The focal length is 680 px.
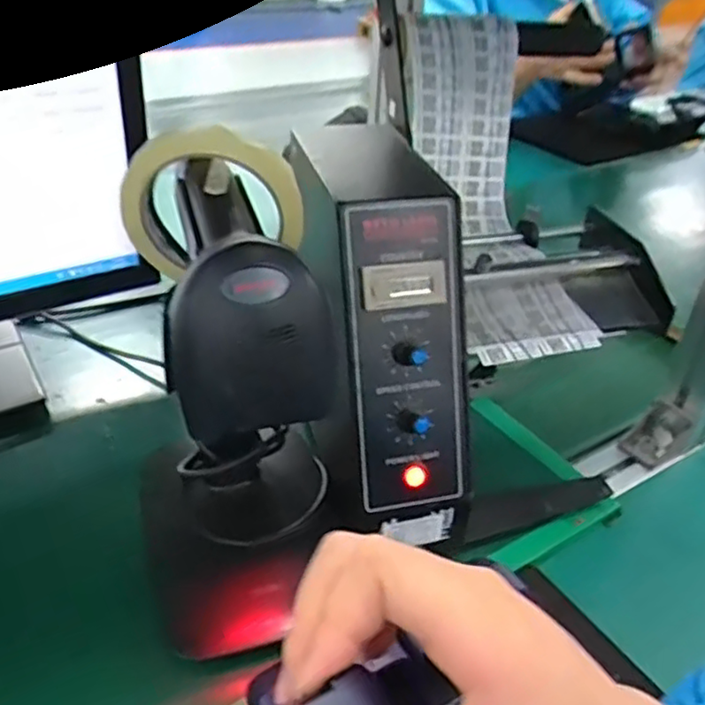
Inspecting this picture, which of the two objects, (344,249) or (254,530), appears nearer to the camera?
(344,249)

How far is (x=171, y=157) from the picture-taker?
35.5 centimetres

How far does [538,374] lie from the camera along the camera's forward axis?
2.343 ft

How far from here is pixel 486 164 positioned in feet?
1.589

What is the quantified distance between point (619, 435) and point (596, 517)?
0.458ft

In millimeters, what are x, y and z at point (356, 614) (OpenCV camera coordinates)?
(1, 65, 167)

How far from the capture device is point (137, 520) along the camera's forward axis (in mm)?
447

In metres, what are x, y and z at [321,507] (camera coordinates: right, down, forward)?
(-0.020, 0.102, 0.445)

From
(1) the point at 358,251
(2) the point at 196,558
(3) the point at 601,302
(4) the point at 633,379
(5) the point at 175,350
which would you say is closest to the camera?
(5) the point at 175,350

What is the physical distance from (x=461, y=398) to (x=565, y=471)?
0.549ft

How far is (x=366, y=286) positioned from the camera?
36.9cm

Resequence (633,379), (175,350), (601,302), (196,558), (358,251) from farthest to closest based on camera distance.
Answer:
(633,379), (601,302), (196,558), (358,251), (175,350)

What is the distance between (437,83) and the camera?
452 mm

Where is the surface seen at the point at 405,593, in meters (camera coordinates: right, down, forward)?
(0.013, 0.059, 0.165)

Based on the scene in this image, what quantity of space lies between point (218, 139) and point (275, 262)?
0.113 meters

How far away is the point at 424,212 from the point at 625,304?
181mm

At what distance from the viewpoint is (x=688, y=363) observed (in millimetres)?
546

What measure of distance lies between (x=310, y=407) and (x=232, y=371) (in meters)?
0.035

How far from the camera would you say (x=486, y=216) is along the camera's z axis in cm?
49.4

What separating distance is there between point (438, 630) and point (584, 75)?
3.365 ft

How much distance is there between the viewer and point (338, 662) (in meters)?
0.167

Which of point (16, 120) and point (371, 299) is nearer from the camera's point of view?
point (371, 299)
